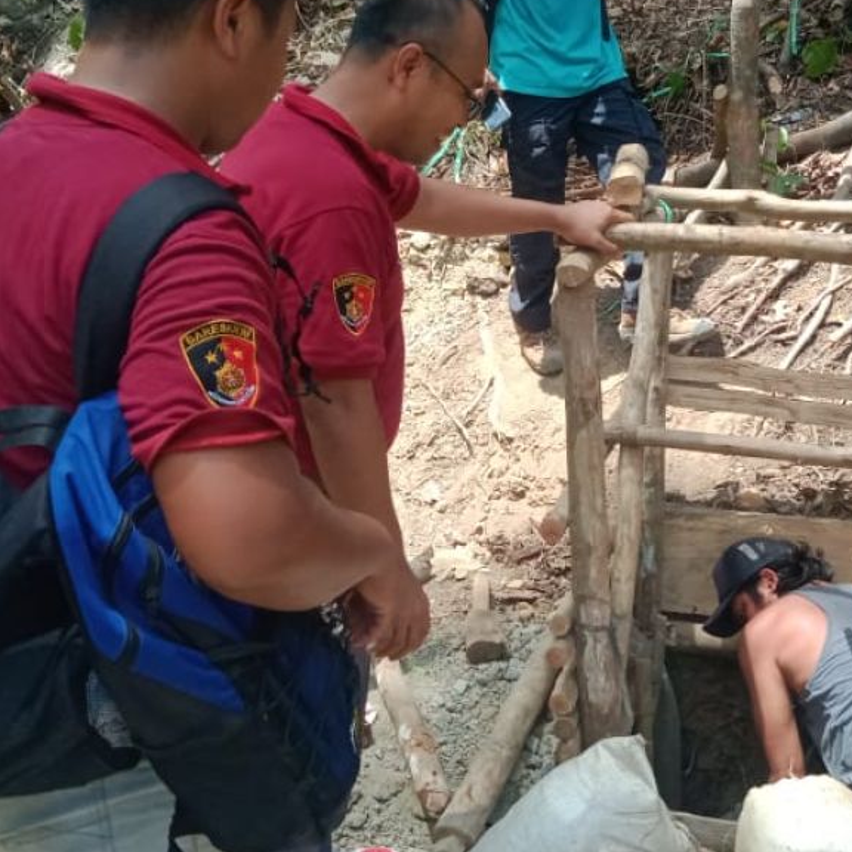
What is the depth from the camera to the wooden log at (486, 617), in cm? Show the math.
Edge pixels: (475, 573), (496, 661)
Real size parallel to the image plane ≈ 25.8 cm
Apparent size = √((496 − 475)² + (661 − 573)²) = 90 px
Focal length ≈ 1260 px
Depth = focal length × real size / apparent size = 1260 × 25.8 / 90 = 361.2 cm
